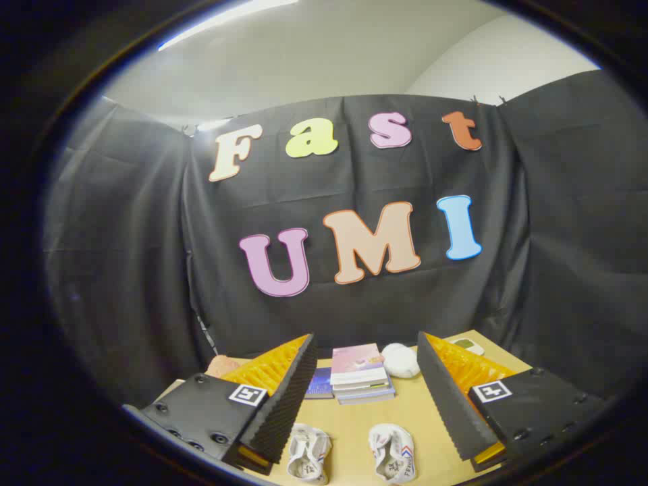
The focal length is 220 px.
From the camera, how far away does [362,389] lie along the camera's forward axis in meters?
0.480

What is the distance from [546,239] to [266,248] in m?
1.262

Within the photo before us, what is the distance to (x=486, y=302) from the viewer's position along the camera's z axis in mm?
775

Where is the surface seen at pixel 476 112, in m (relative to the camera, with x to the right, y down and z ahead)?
(0.762, -0.847, 0.782)

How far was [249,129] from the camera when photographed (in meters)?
0.959

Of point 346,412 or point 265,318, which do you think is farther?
point 265,318

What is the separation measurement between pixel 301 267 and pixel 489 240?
832 millimetres

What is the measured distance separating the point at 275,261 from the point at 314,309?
286 mm

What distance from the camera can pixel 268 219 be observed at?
3.047 feet

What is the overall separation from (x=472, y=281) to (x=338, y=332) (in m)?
0.642

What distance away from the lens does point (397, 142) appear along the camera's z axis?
842 mm

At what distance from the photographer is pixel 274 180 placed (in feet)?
3.041

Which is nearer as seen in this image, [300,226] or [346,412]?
[346,412]

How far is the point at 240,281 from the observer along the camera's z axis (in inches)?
37.70

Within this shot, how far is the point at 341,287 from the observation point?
2.905 feet

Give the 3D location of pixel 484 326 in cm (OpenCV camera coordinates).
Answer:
(73.9, 45.9, 77.2)

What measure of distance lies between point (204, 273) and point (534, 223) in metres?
1.589

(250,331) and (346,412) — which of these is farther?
(250,331)

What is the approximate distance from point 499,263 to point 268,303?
3.510 ft

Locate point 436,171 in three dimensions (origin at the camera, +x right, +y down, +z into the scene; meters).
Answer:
(0.465, -0.365, 0.819)

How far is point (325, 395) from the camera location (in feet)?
1.685
